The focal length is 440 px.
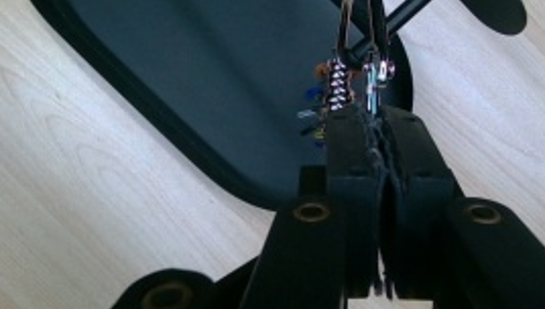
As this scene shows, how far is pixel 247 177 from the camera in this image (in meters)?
0.317

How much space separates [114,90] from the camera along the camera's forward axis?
32.6 cm

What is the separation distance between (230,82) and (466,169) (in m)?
0.179

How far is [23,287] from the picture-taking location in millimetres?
342

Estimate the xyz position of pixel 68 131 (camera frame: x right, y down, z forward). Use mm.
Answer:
(-141, -17, 331)

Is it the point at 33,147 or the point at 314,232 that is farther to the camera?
the point at 33,147

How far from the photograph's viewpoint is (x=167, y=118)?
0.320 meters

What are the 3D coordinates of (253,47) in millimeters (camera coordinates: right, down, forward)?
(-13, -75, 312)

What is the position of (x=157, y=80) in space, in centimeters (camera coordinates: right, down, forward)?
(-7.9, -5.2, 32.0)

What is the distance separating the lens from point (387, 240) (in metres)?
0.087

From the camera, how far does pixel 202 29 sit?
0.315m

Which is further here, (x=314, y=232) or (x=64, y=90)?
(x=64, y=90)

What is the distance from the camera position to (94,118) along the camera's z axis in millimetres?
329

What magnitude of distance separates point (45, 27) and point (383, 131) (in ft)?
0.970

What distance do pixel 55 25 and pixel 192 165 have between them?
13.6 cm

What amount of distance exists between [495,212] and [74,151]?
0.312 m

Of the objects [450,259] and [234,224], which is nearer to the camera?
[450,259]

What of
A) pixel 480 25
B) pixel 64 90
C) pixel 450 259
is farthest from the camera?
pixel 64 90

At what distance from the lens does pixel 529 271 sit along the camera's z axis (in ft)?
0.192

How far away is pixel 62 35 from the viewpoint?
1.066 feet

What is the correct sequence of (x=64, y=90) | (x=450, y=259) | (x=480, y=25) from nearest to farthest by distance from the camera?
(x=450, y=259) < (x=480, y=25) < (x=64, y=90)

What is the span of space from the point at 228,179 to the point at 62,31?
6.11 inches
